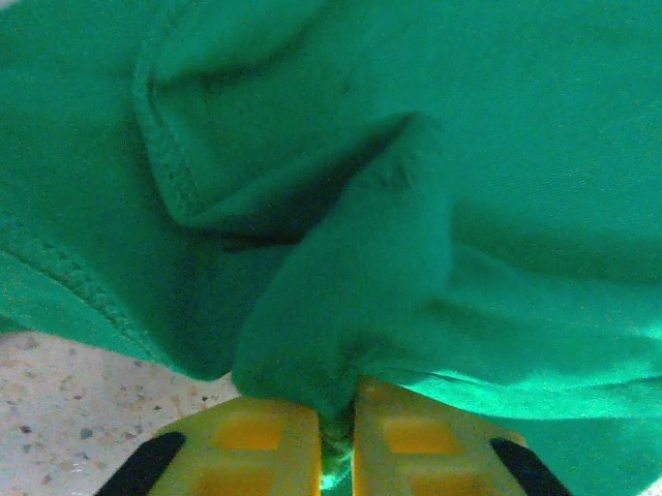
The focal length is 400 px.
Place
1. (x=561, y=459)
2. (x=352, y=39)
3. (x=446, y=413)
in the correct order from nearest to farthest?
1. (x=446, y=413)
2. (x=352, y=39)
3. (x=561, y=459)

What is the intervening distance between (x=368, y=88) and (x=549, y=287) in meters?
0.072

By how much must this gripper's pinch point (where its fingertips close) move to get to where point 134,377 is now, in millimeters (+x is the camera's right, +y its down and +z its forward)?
(-51, -1, 8)

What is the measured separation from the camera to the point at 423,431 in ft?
0.233

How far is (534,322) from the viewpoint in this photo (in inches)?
4.16

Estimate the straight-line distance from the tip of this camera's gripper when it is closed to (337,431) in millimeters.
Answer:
16

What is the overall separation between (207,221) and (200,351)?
3.0cm

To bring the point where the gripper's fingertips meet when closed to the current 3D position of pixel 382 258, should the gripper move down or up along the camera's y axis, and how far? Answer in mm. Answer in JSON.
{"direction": "up", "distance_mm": 32}

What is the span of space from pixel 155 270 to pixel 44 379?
0.042m

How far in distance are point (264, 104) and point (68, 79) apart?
1.61 inches

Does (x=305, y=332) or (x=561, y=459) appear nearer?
(x=305, y=332)

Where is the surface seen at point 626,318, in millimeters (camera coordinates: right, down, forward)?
(82, 20, 111)

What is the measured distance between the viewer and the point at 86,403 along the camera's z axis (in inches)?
3.87

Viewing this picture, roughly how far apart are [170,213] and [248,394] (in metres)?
0.043

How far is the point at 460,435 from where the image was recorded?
0.064 m

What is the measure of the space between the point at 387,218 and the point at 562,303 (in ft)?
0.195

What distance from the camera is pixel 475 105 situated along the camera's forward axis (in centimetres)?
10.2

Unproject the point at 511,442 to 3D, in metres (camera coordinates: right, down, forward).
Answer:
(0.028, 0.030, 0.062)

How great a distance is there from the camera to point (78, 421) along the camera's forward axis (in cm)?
9.8

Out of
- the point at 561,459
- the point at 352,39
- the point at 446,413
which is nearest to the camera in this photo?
the point at 446,413

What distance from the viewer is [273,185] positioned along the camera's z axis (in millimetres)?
87

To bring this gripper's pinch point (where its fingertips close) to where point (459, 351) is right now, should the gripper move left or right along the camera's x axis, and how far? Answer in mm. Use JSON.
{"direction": "right", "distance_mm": 31}

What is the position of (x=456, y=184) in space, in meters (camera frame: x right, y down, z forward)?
(0.032, -0.016, 0.103)

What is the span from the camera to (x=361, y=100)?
0.096 m

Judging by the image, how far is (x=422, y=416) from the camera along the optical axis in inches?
2.76

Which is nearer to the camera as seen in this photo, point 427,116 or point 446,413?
point 446,413

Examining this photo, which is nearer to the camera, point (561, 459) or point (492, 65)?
point (492, 65)
